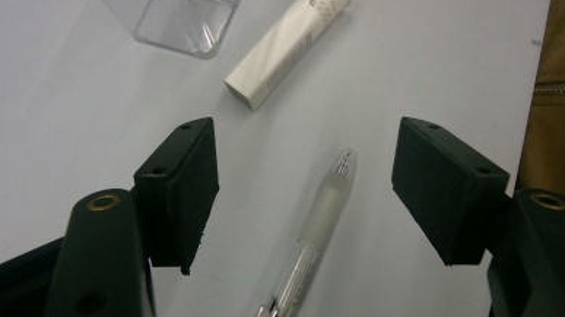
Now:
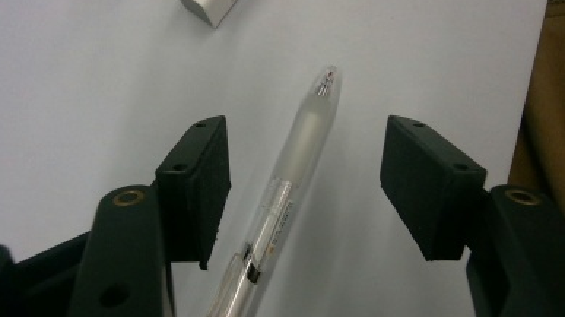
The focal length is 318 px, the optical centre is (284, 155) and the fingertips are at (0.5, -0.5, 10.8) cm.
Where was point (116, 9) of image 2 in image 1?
[175, 92]
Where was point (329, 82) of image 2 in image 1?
[347, 162]
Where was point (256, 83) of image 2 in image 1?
[286, 159]
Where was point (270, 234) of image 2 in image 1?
[294, 290]
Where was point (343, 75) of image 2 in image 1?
[359, 156]
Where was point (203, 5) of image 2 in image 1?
[247, 96]
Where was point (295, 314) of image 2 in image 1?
out of view
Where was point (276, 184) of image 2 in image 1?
[300, 247]
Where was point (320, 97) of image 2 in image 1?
[339, 175]
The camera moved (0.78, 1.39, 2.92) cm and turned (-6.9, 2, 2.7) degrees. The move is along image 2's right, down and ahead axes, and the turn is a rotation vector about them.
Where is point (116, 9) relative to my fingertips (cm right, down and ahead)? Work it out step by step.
Same point in image 1: (175, 92)
Lens distortion: small
Without the rotation = (175, 92) rotated by (6.9, -2, -2.7) degrees = (155, 56)
Shift in y = 56 - 9 = 47 px
Pixels from centre = 56 - 155 = -99 px
Depth = (focal length * move down - pixels from centre * move ahead) / shift = (318 * 1.39 - (-99) * 2.92) / 47 = (442.02 - (-289.08)) / 47 = 731.1 / 47 = 15.6 cm
Right of the camera ~ -8.4 cm
Down from the camera ~ -7.2 cm
From the fingertips = (right, down, depth) - fingertips = (-8.4, -7.2, 15.6) - (0.5, -0.5, 10.8) = (-8.9, -6.7, 4.8) cm
If I closed now, would that point be between the fingertips? no
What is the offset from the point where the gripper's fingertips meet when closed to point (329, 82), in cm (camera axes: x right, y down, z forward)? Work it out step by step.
Same point in image 1: (347, 162)
Lens distortion: small
Without the rotation = (347, 162) rotated by (6.9, -2, -2.7) degrees = (335, 121)
Shift in y = 121 - 82 = 39 px
Pixels from centre = 121 - 155 = -34 px
Depth = (focal length * move down - pixels from centre * move ahead) / shift = (318 * 1.39 - (-34) * 2.92) / 39 = (442.02 - (-99.28)) / 39 = 541.3 / 39 = 13.9 cm
Right of the camera = (x - centre x) * depth / focal length = (329 - 284) * 13.9 / 318 = 2.0 cm
Down from the camera = (y - centre y) * depth / focal length = (82 - 155) * 13.9 / 318 = -3.2 cm
From the fingertips = (right, down, depth) - fingertips = (2.0, -3.2, 13.9) - (0.5, -0.5, 10.8) = (1.5, -2.7, 3.1) cm
If I closed now, would that point be between the fingertips? no
